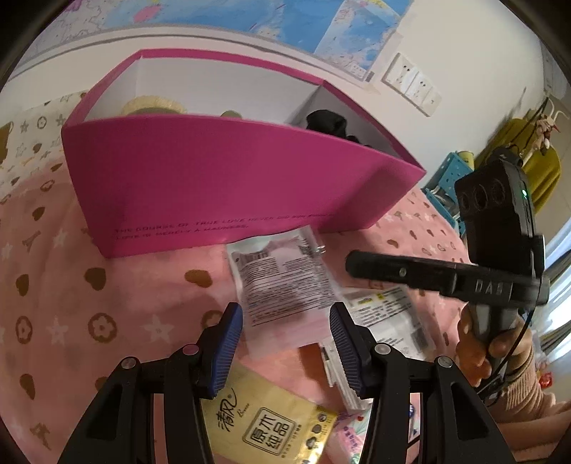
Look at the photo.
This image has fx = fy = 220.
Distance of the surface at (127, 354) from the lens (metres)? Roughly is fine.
Approx. 0.10 m
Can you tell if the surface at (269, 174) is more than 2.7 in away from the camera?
Yes
